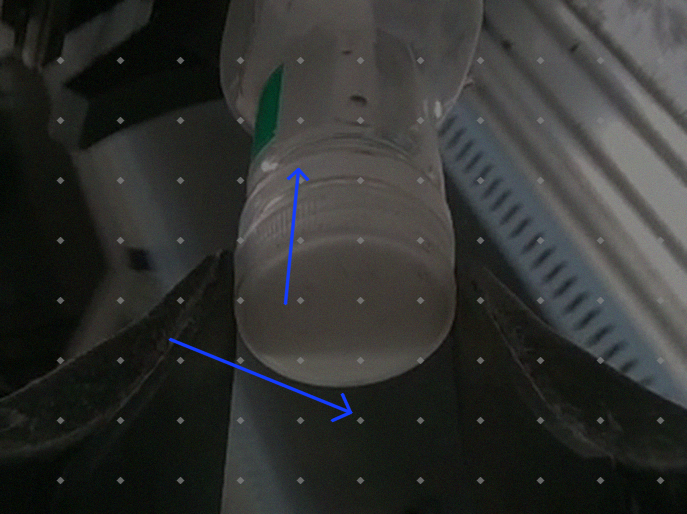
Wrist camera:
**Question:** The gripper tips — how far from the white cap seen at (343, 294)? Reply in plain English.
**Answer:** Measured at the fingertips, my distance to the white cap seen at (343, 294) is 0.014 m.

